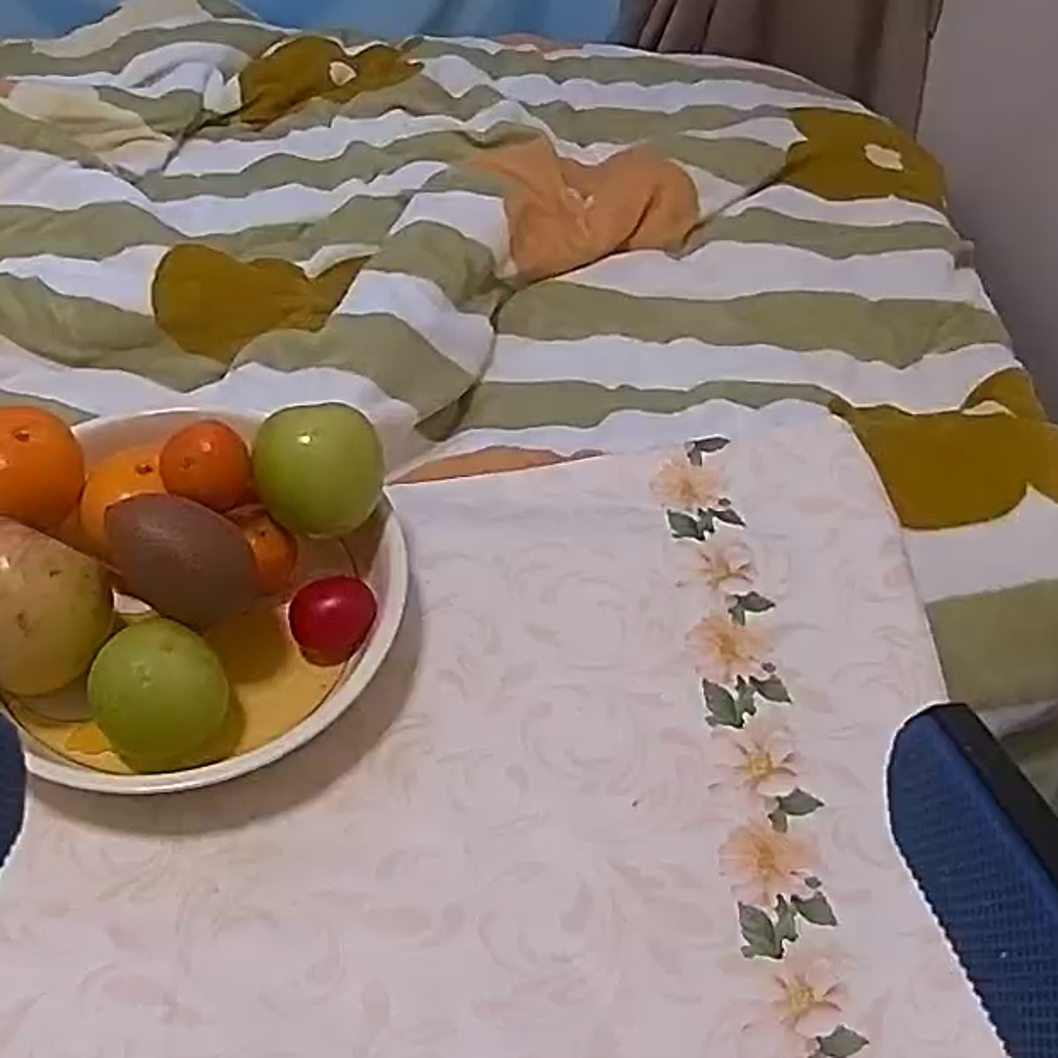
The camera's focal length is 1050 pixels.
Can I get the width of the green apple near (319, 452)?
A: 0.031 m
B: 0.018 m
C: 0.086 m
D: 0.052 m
D

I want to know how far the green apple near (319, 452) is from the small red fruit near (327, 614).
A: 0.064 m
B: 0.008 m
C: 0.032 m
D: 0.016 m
A

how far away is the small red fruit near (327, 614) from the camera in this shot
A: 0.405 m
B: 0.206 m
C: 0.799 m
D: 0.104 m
A

